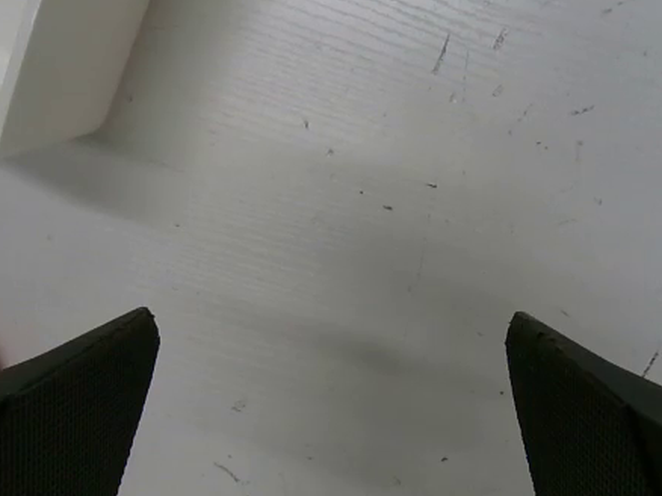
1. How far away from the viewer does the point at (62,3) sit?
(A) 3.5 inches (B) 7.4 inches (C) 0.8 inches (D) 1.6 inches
B
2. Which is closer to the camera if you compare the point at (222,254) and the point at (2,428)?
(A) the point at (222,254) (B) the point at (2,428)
B
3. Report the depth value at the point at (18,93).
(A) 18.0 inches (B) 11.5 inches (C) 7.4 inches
C
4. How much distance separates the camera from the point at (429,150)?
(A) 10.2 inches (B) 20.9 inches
A
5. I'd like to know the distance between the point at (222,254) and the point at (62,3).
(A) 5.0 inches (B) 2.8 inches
A
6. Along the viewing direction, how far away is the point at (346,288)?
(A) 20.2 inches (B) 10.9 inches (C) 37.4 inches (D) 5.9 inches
B
